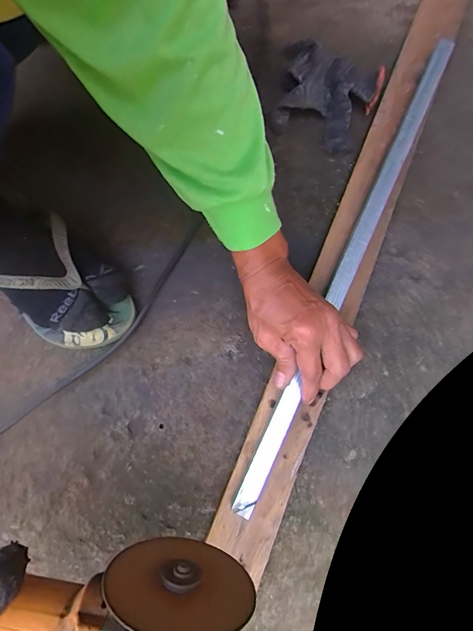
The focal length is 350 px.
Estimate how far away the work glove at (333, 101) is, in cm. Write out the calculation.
Edge pixels: (283, 51), (383, 87)
Physical size ≈ 13.8 cm
Size in the image = √((383 - 283)² + (87 - 51)²) = 106 px
Distance = focal length × physical size / size in the image = 350 × 13.8 / 106 = 45.6 cm
